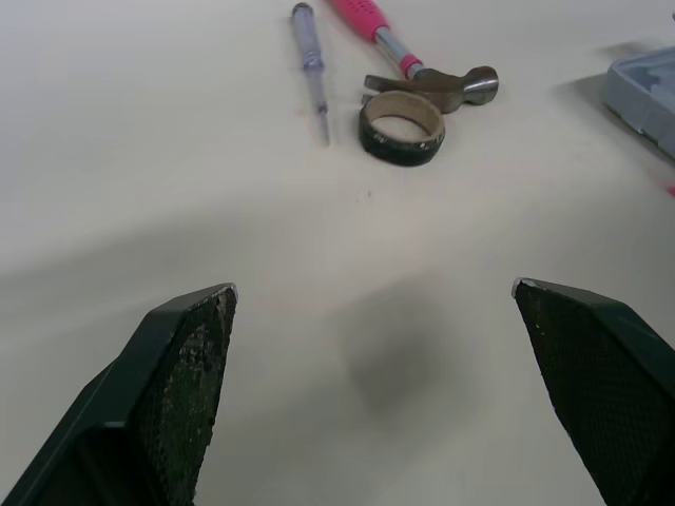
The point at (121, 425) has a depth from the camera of 2.2 inches.
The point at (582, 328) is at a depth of 3.0 inches.
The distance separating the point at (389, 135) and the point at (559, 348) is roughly 5.3 inches.
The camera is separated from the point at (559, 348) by 3.3 inches.
